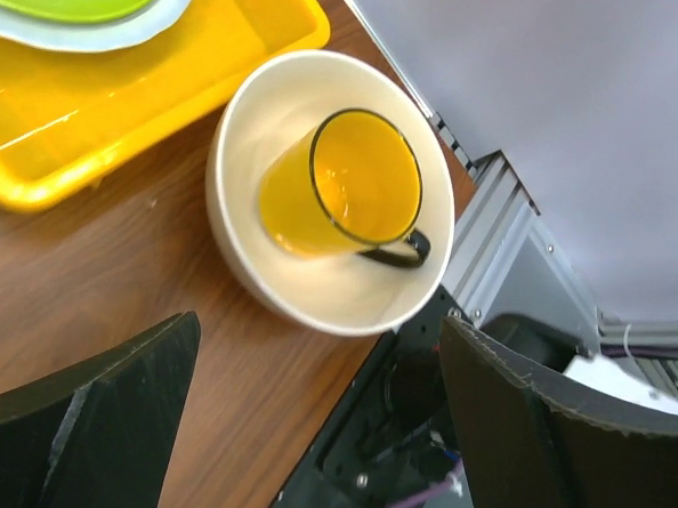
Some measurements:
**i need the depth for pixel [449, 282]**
It's about 17.7 inches away.

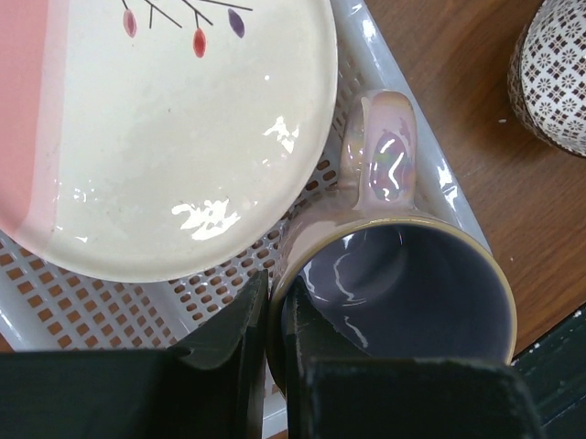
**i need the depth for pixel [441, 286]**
It's about 5.9 inches away.

